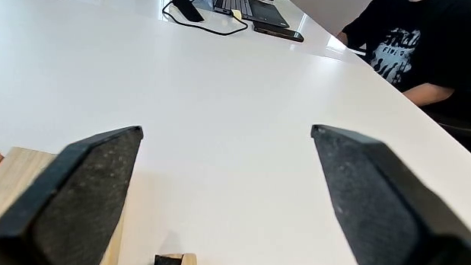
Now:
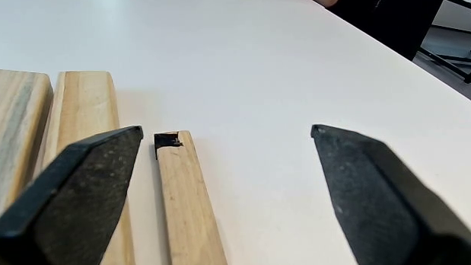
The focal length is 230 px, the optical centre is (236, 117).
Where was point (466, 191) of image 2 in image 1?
out of view
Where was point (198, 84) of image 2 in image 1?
[223, 163]
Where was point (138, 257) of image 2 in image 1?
out of view
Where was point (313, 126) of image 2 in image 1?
on the gripper
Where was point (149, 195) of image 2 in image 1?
out of view
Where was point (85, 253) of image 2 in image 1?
on the gripper
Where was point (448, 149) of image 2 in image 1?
out of view
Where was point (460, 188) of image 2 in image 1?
out of view
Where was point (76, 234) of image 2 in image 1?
on the gripper
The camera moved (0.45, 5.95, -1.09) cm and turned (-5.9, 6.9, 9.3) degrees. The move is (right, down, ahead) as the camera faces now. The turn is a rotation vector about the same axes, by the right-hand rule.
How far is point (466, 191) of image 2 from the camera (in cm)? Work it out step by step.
In image 1: out of view, so can't triangulate
Estimated depth: about 19.7 cm
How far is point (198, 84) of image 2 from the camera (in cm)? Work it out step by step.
In image 1: (223, 163)
Lens distortion: small
With the camera's turn undone = (223, 163) rotated by (5.9, -6.9, -9.3) degrees = (201, 143)
Disparity in y = 143 - 84 = 59 px
Pixels from centre = 143 - 117 = 26 px
Depth = (focal length * move down - pixels from centre * move ahead) / disparity = (230 * 5.95 - 26 * (-1.09)) / 59 = (1368.5 - (-28.34)) / 59 = 1396.84 / 59 = 23.7 cm
